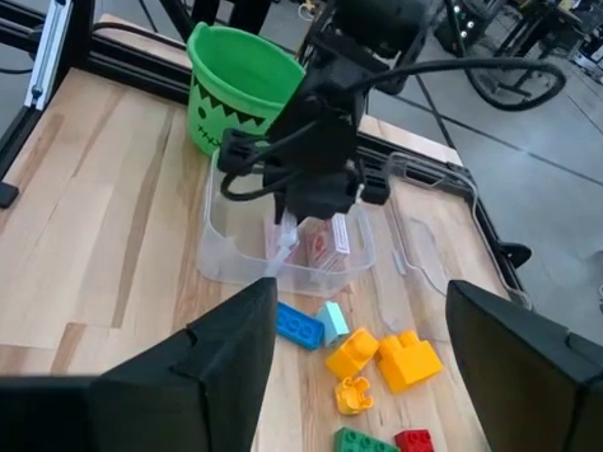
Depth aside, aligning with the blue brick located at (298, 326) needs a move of 40 millimetres to the left and 211 millimetres down.
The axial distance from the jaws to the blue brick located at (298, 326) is 292 millimetres.
